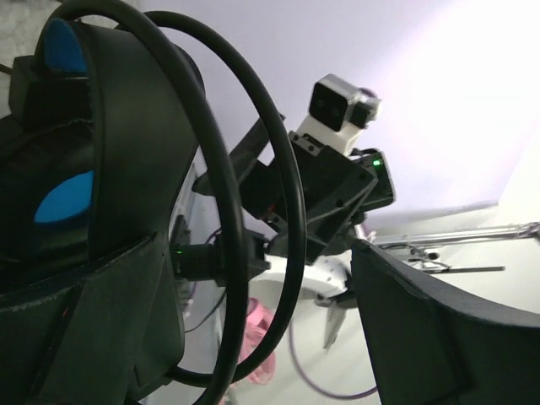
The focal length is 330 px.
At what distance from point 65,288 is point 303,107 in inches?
26.65

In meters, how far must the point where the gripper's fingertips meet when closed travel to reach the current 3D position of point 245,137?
0.19

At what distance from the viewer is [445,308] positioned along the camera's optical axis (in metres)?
0.07

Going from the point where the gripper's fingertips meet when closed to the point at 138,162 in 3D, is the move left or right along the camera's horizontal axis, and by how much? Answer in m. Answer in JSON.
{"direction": "left", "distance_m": 0.041}

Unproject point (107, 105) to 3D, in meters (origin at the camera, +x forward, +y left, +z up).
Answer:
(0.102, 0.050, 0.031)

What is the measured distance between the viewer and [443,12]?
0.61 m

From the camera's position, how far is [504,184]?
2.807 feet

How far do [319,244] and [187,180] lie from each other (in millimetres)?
473

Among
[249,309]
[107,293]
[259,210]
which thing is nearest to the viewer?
[107,293]

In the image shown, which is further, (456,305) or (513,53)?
(513,53)

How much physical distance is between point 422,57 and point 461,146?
0.820 feet

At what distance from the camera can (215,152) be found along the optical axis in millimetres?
91

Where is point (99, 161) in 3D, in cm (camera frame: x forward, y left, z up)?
(10.6, 5.5, 1.4)

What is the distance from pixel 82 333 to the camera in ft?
0.28

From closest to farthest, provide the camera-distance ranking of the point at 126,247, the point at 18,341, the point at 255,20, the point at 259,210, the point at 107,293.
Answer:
1. the point at 18,341
2. the point at 107,293
3. the point at 126,247
4. the point at 259,210
5. the point at 255,20

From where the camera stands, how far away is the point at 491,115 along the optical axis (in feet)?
2.41

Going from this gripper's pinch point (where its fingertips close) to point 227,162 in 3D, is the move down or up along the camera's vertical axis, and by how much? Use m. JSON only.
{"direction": "up", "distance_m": 0.029}

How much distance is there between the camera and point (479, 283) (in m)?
1.02

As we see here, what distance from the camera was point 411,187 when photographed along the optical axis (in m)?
0.85

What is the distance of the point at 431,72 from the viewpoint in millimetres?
673

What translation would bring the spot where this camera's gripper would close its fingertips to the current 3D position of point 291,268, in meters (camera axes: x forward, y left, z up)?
(-0.018, -0.015, -0.008)

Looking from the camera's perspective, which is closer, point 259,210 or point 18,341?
point 18,341

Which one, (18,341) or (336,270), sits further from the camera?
(336,270)

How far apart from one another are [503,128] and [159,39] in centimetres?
88.6

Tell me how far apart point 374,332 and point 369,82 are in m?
0.66

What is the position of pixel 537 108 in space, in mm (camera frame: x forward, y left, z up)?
(729, -599, 215)
